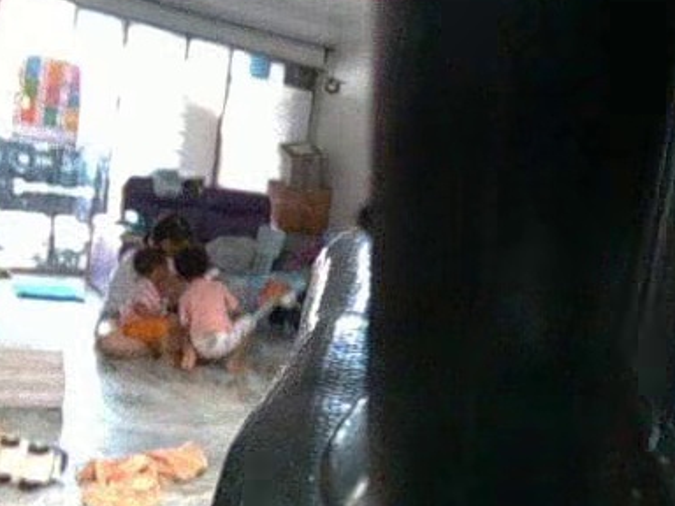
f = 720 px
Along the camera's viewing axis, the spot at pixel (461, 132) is 52 mm out.
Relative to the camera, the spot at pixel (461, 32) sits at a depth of 47 mm.
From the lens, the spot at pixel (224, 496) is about 67 mm away.
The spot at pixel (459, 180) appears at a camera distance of 55 mm.
